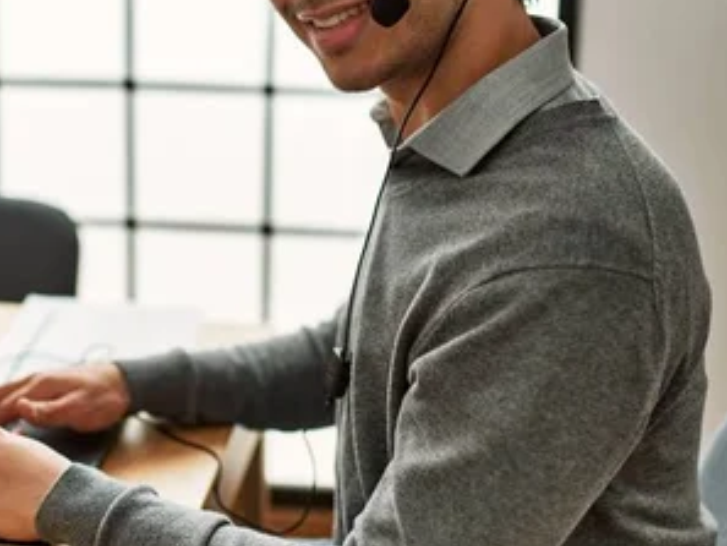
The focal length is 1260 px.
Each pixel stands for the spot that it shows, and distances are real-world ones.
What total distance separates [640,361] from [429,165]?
11.6 inches

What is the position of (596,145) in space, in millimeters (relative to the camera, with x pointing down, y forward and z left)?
(-106, 1057, -193)

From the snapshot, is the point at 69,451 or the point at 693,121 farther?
the point at 693,121

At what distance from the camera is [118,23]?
8.83ft

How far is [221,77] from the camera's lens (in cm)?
272

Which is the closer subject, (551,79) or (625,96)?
(551,79)

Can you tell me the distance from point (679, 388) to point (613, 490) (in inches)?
4.0

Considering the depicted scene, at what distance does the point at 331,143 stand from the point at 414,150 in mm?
1609

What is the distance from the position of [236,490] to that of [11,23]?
1.58 metres

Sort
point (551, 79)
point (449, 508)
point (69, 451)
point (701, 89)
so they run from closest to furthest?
point (449, 508) < point (551, 79) < point (69, 451) < point (701, 89)

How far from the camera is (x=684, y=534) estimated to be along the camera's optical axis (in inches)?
44.1

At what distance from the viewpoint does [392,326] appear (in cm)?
111

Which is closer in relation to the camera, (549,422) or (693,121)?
(549,422)

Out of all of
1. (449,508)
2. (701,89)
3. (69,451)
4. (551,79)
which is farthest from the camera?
(701,89)

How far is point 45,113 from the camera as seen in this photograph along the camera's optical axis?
2.77 meters

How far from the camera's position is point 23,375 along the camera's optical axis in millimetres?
1419

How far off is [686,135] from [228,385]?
1393 mm

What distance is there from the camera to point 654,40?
97.7 inches

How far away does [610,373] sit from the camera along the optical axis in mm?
962

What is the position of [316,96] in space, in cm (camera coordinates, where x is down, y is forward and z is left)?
(-38, 272, 10)

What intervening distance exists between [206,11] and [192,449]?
149 centimetres

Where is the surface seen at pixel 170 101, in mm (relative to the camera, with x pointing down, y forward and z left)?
(-376, 2744, 425)

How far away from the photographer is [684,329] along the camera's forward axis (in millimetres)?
1031
